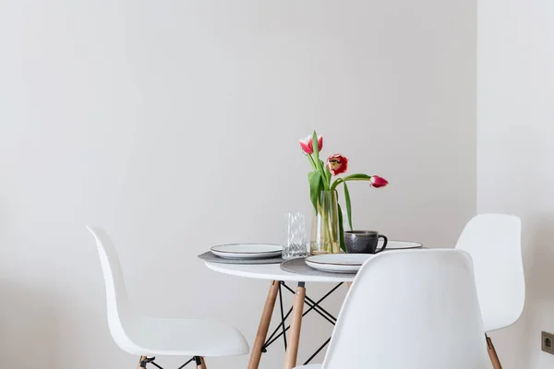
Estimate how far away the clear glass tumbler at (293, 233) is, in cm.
214.6
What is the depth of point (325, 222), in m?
2.11
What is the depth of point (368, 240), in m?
2.03
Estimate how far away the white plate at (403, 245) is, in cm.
230.8
